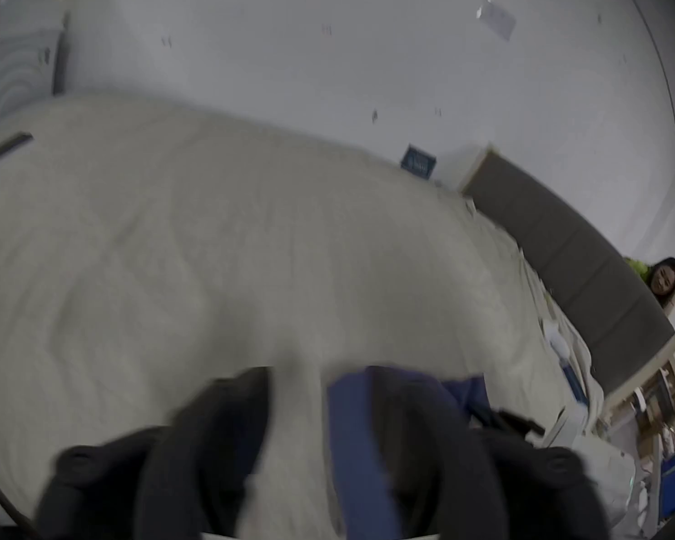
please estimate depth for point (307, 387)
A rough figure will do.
About 24 cm.
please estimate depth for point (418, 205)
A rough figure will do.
About 73 cm.
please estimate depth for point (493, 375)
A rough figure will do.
About 36 cm.
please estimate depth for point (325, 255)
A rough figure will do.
About 39 cm.
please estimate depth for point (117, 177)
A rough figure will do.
About 30 cm.
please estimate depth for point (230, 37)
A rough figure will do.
About 68 cm.
